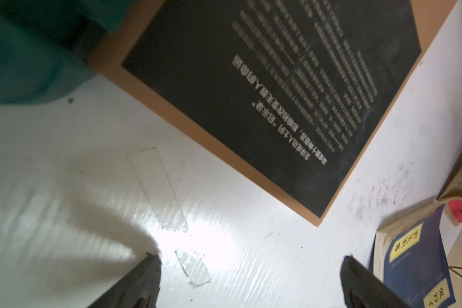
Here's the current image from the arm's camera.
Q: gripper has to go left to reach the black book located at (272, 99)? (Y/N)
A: N
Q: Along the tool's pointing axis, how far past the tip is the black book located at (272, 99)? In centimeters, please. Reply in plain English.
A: The forward offset of the black book located at (272, 99) from the gripper's fingertips along the approach axis is 3.2 centimetres.
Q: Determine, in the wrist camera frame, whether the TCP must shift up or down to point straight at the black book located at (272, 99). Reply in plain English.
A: In the camera picture, the jaws need to travel toward the black book located at (272, 99) by going up.
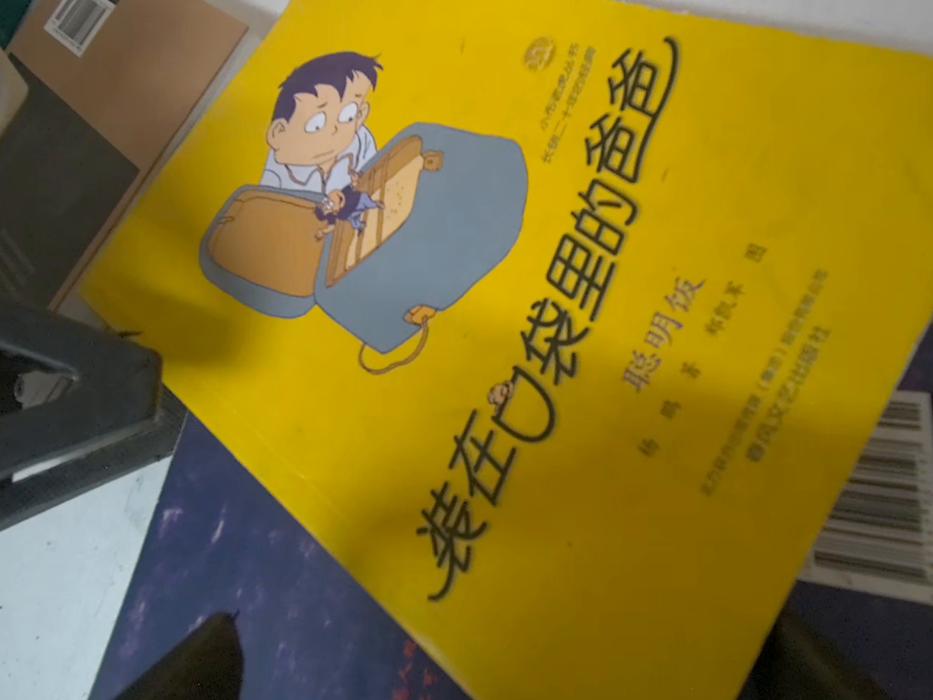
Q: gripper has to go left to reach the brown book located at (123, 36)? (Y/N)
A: Y
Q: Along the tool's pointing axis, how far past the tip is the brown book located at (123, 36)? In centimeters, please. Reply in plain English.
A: The forward offset of the brown book located at (123, 36) from the gripper's fingertips along the approach axis is 19.0 centimetres.
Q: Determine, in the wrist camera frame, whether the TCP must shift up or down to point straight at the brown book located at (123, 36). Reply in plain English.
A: In the camera picture, the jaws need to travel toward the brown book located at (123, 36) by going up.
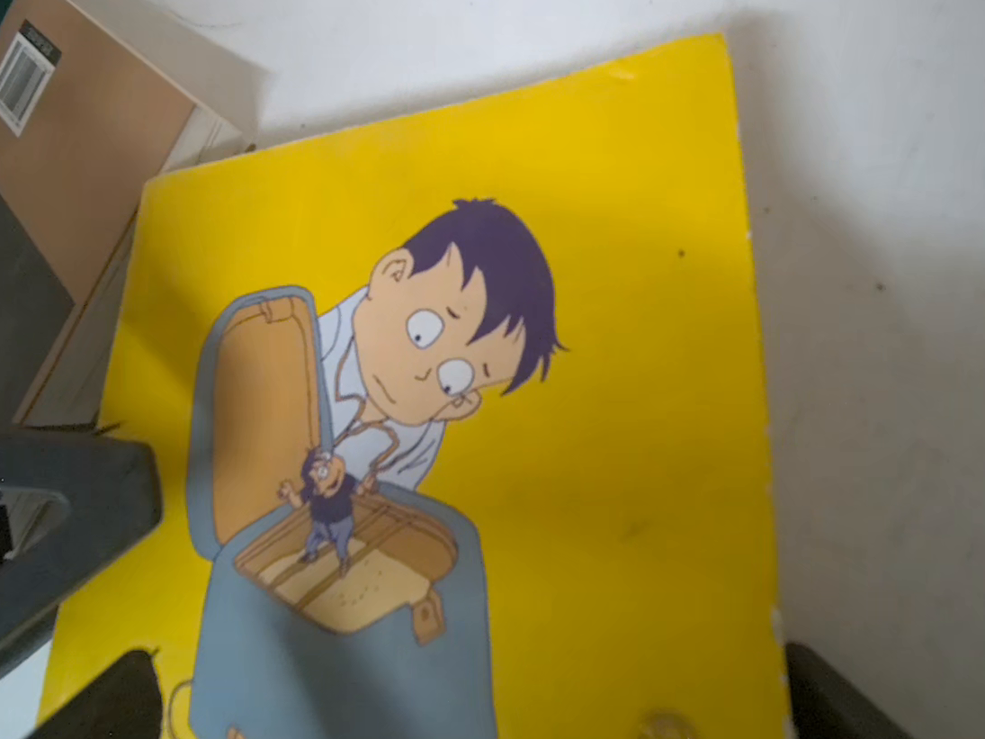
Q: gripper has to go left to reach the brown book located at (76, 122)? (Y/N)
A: Y
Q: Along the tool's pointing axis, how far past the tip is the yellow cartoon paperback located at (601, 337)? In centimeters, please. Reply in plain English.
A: The forward offset of the yellow cartoon paperback located at (601, 337) from the gripper's fingertips along the approach axis is 2.7 centimetres.
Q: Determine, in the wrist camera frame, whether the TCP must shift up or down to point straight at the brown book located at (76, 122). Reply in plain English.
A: In the camera picture, the jaws need to travel toward the brown book located at (76, 122) by going up.
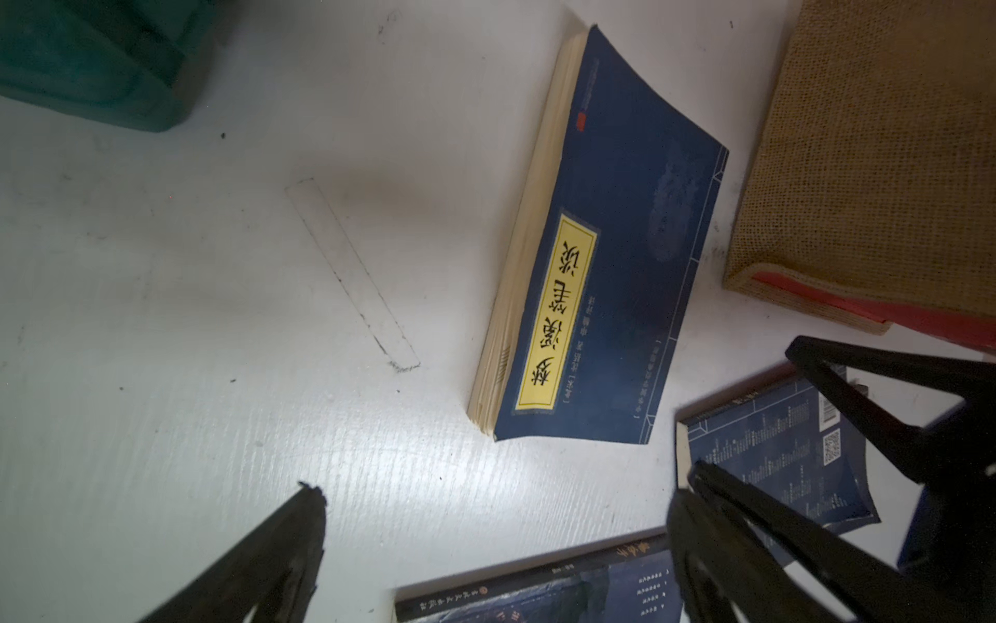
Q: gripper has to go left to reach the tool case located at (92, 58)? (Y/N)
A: Y
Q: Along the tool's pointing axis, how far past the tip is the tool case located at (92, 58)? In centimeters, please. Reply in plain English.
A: The forward offset of the tool case located at (92, 58) from the gripper's fingertips along the approach axis is 3.6 centimetres.
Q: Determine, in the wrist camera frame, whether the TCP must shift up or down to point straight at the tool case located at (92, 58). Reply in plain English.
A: In the camera picture, the jaws need to travel toward the tool case located at (92, 58) by going up.
